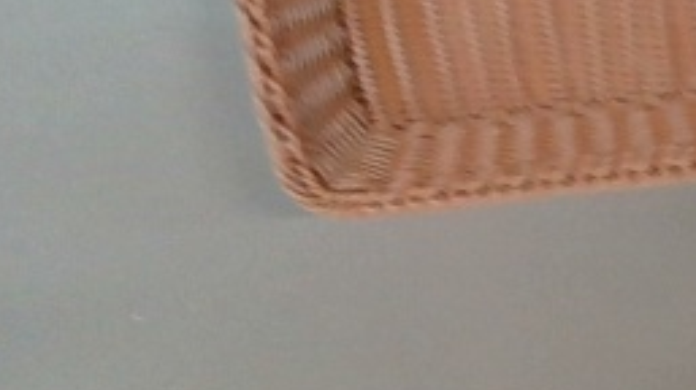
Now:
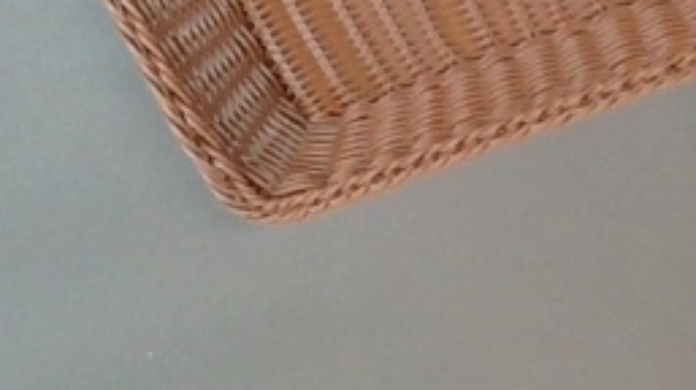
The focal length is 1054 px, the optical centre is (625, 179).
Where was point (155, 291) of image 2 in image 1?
[165, 256]
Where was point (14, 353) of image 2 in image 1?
out of view
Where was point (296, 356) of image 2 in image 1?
[286, 351]
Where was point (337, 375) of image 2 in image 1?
[321, 379]
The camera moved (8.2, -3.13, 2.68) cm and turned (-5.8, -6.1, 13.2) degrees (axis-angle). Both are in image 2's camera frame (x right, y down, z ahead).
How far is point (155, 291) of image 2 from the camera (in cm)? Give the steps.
In image 1: (165, 256)
Lens distortion: small
Corrected for the turn = (165, 256) rotated by (5.8, 6.1, -13.2) degrees = (311, 235)
Shift in x = 311 - 155 = 156 px
Pixels from centre = 311 - 625 = -314 px
Depth = (focal length * move right - pixels from centre * move ahead) / shift = (1054 * 8.2 - (-314) * 2.68) / 156 = (8642.8 - (-841.52)) / 156 = 9484.32 / 156 = 60.8 cm
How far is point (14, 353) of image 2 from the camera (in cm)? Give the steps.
In image 1: out of view, so can't triangulate
Depth by eye ≈ 62.5 cm
